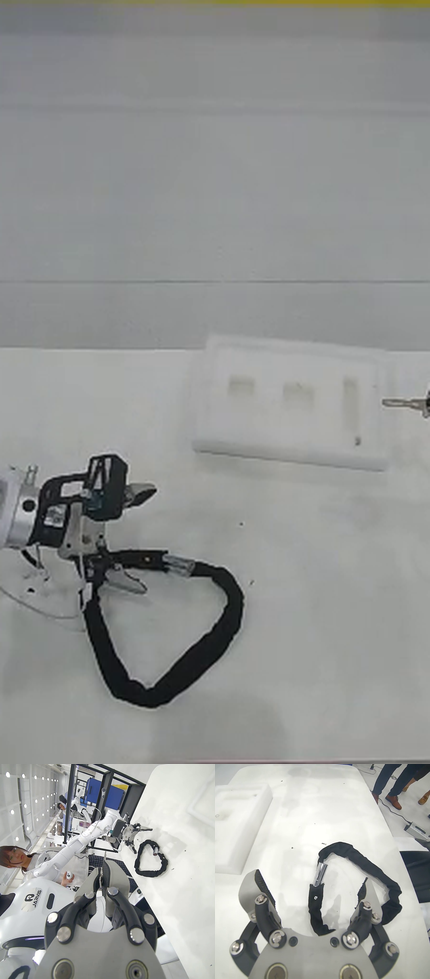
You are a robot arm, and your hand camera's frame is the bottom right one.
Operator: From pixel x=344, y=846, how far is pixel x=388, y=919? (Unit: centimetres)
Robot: 17.1 centimetres
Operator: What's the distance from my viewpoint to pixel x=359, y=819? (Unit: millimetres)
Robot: 317 millimetres
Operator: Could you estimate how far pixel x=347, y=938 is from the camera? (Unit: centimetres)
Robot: 5.8 centimetres
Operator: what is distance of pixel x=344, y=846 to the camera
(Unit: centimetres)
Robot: 23.8 centimetres
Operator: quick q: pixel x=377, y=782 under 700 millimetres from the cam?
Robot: no
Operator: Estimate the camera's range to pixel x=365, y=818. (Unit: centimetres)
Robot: 32.1 centimetres
